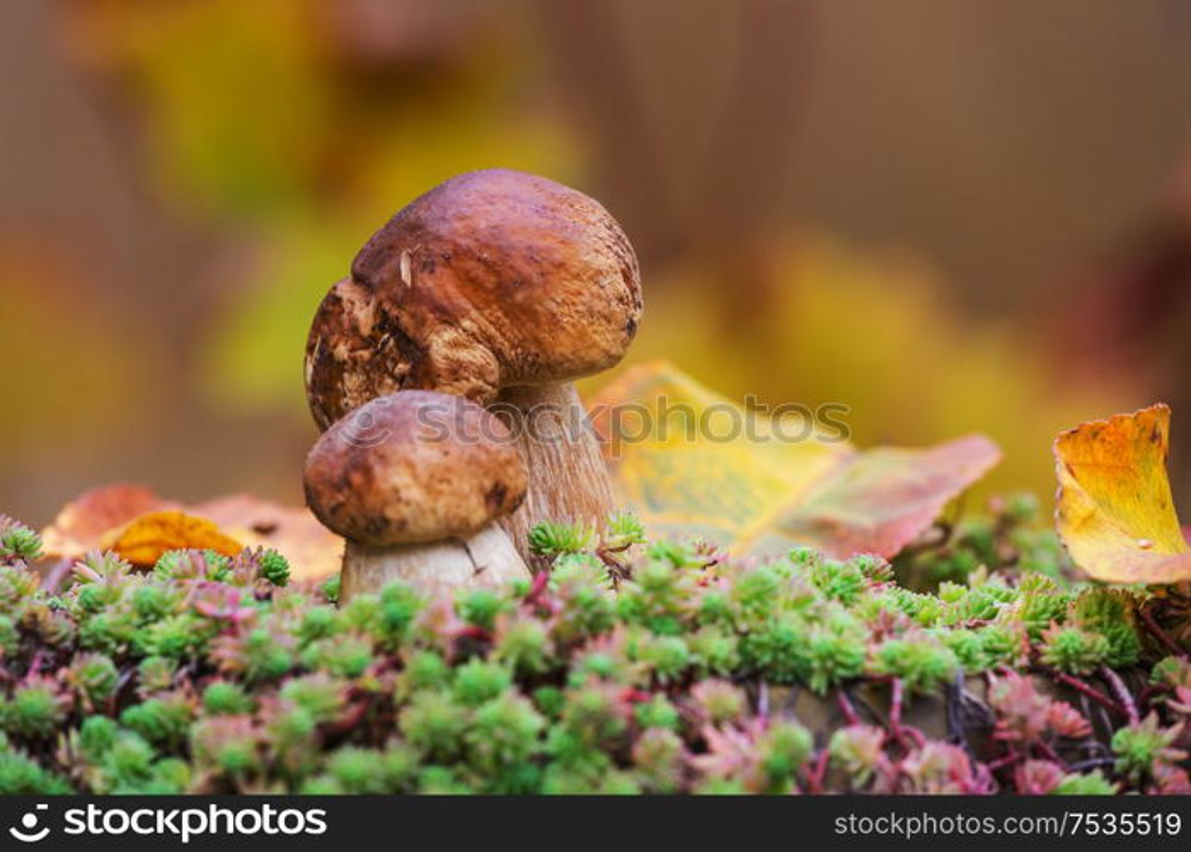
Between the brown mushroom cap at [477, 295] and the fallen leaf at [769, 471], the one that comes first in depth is the brown mushroom cap.
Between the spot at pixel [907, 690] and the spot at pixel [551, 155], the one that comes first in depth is the spot at pixel [907, 690].
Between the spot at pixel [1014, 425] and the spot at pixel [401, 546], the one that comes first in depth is the spot at pixel [401, 546].
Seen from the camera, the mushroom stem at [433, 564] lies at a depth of 37.8 cm.
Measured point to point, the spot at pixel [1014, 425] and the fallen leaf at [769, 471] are 16.0 cm apart.
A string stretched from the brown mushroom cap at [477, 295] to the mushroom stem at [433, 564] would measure 6.3 cm.
